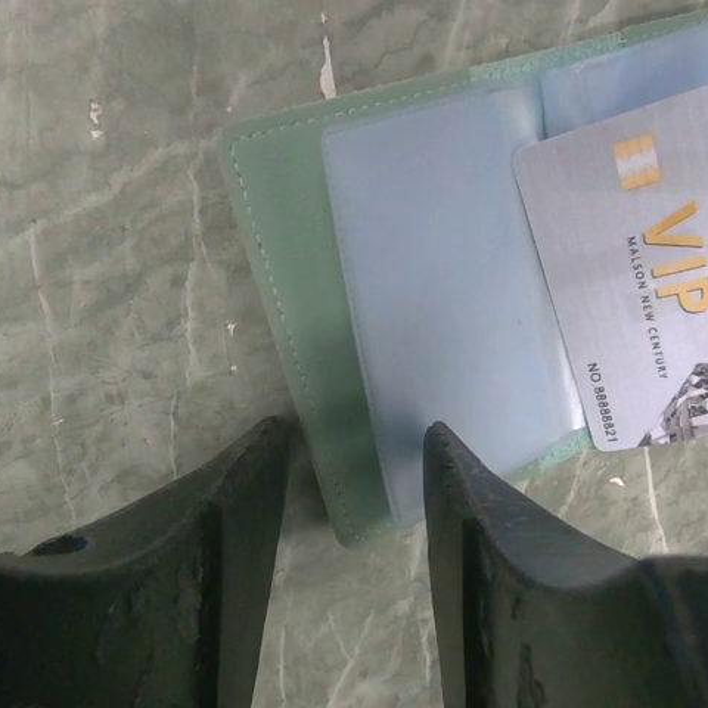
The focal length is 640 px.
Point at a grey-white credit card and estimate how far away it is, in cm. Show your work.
Pixel: (652, 188)
Edge pixels: (638, 109), (699, 437)
Span in the image = √((699 − 638)² + (437 − 109)²) = 334 px
True span ≈ 8.3 cm
Distance from the camera = focal length × true span ÷ span in the image = 640 × 8.3 ÷ 334 = 15.9 cm
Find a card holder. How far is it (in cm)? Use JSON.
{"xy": [452, 310], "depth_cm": 15.7}
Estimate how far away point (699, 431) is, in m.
0.163
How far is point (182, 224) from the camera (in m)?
0.135
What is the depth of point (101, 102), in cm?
12.5
